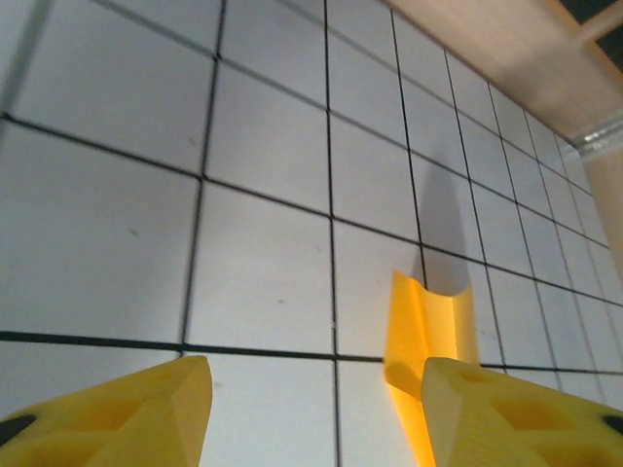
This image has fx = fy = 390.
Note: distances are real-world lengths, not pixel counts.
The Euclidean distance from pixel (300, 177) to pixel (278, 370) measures 134 millimeters.
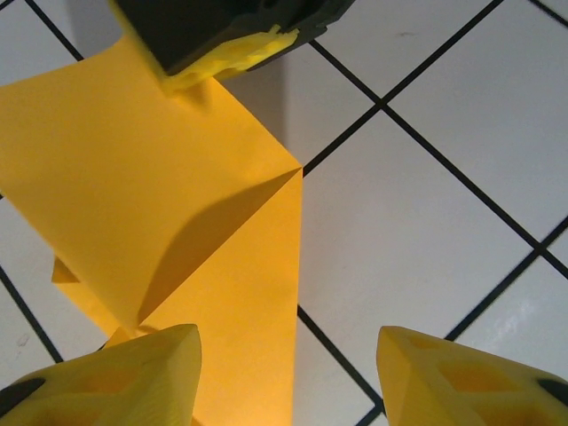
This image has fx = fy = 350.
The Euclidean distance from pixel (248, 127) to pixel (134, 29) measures 52 millimeters.
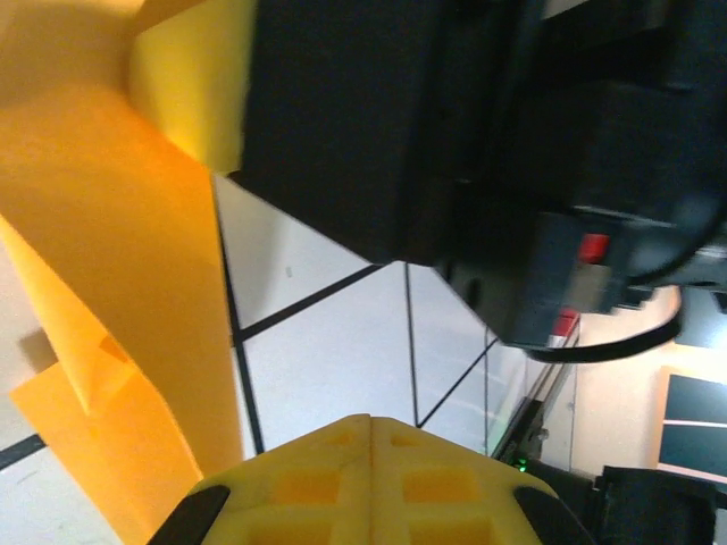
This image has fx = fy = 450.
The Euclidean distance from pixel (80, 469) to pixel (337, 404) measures 98 millimeters.
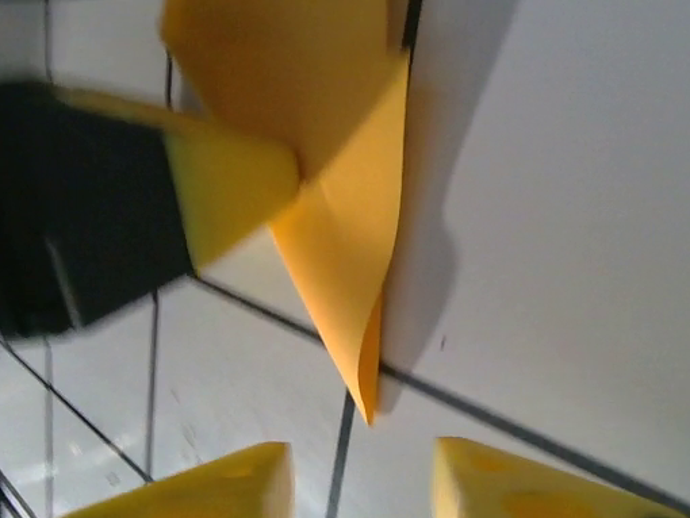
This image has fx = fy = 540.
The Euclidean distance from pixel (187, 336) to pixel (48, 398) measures 151 millimeters.
